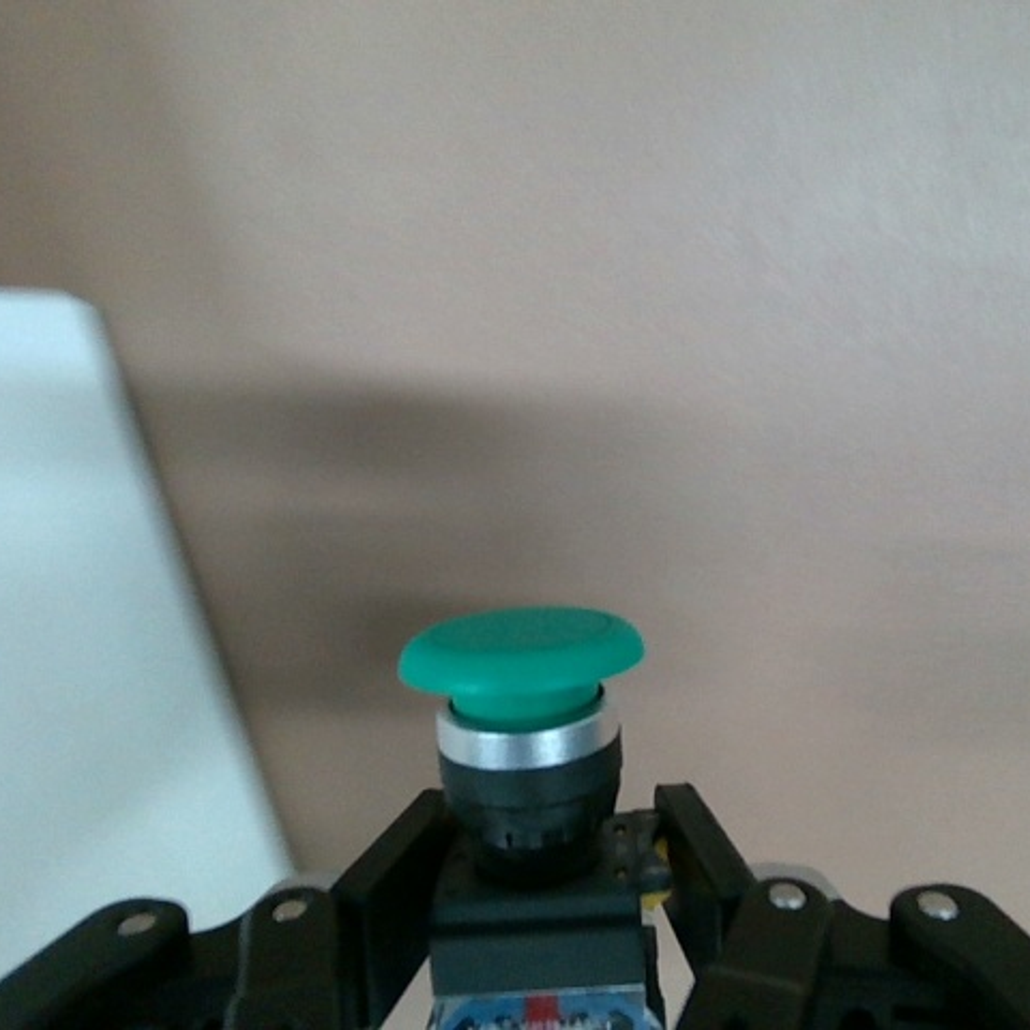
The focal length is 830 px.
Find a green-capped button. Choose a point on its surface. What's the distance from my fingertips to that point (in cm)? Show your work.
Where the fingertips would meet: pixel (558, 820), depth ≈ 16.4 cm
Green-capped button: pixel (513, 666), depth ≈ 12.5 cm
Forward = object depth - fingertip depth = 12.5 - 16.4 = -3.9 cm
Right of the fingertips ≈ -0.4 cm
Down from the fingertips ≈ -3.7 cm
Total distance = sqrt(forward^2 + right^2 + down^2) = sqrt((-3.9)^2 + (-0.4)^2 + (-3.7)^2) = 5.4 cm
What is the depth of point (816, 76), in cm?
27.3
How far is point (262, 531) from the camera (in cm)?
32.1
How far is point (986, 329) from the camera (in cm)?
29.1
